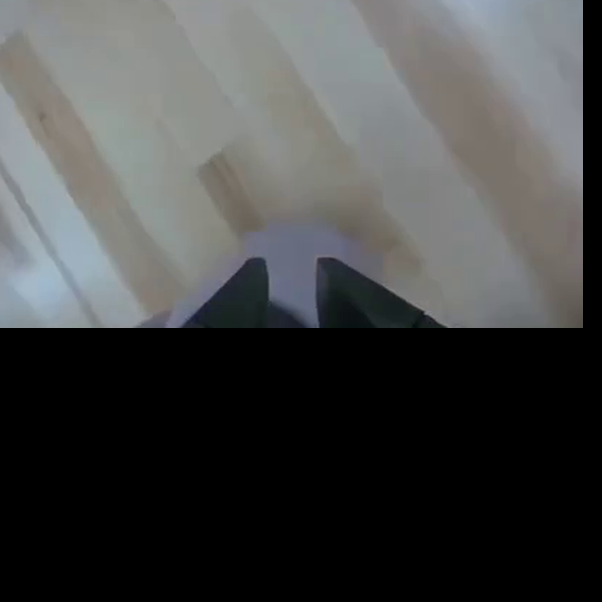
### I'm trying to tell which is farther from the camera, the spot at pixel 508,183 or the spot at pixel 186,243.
the spot at pixel 186,243

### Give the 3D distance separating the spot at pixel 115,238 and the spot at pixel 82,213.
around 0.030 meters

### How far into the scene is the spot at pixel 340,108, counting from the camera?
around 0.267 meters

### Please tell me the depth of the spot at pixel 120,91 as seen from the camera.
around 0.295 meters

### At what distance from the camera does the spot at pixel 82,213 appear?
around 0.310 meters

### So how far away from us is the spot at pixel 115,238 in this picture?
around 0.306 meters

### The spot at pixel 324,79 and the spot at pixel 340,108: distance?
around 0.018 meters

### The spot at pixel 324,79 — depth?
around 0.267 meters

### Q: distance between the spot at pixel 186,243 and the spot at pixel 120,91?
around 0.107 meters

